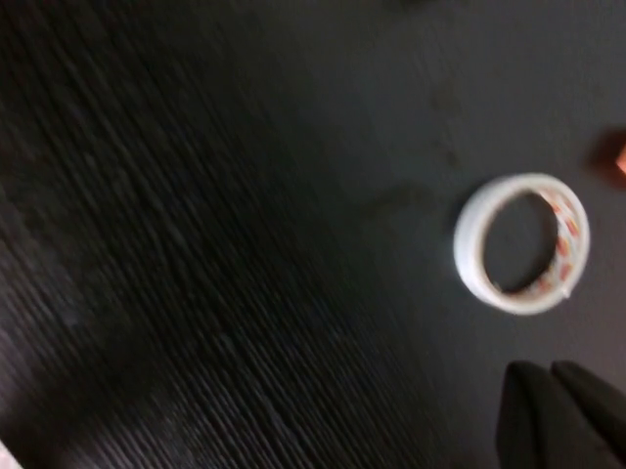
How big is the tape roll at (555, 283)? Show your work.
Physical size ≈ 9.8 cm
Edge pixels: (522, 175), (522, 315)
Size in the image = 315 - 175 = 140 px
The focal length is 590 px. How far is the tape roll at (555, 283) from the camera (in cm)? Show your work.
Distance from the camera = focal length × physical size / size in the image = 590 × 9.8 / 140 = 41.3 cm
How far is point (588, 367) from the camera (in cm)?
47.4
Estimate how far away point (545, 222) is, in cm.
43.6
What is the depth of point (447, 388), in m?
0.429
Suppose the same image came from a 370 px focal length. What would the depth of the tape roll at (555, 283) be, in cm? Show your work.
Distance from the camera = focal length × physical size / size in the image = 370 × 9.8 / 140 = 25.9 cm
